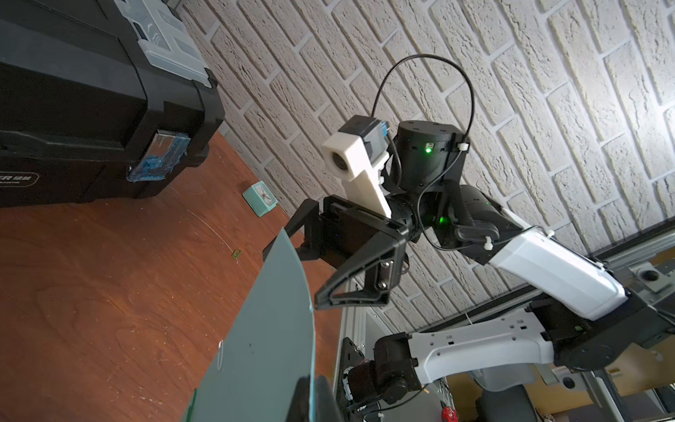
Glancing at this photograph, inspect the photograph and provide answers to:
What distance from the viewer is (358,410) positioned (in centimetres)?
49.3

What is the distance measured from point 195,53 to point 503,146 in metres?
0.597

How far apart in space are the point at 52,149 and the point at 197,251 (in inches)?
8.65

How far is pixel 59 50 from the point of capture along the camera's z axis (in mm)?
186

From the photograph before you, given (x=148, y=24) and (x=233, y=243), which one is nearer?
(x=148, y=24)

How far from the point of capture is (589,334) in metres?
0.380

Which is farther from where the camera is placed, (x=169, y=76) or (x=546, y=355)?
(x=546, y=355)

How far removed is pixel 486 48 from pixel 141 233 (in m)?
0.658

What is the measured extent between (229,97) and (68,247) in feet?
1.568

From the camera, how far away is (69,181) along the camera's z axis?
10.09 inches

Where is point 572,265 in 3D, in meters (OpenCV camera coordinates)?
(0.279, 0.062, 0.355)

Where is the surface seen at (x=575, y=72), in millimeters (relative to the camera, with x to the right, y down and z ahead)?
(433, -236, 566)

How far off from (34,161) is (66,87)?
2.89 inches

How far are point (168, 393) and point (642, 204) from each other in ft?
2.993

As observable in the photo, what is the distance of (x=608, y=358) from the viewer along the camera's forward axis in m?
0.385

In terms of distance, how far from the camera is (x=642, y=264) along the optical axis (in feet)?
2.192

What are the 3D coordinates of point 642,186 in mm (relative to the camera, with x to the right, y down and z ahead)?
(616, -45, 628)

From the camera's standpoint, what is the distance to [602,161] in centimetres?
61.8

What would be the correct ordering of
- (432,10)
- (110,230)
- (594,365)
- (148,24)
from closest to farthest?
(148,24)
(110,230)
(594,365)
(432,10)

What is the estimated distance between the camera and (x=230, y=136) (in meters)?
0.686

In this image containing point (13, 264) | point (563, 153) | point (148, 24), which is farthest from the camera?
point (563, 153)

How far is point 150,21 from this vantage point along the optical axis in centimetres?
29.0

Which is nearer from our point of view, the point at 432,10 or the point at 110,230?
the point at 110,230
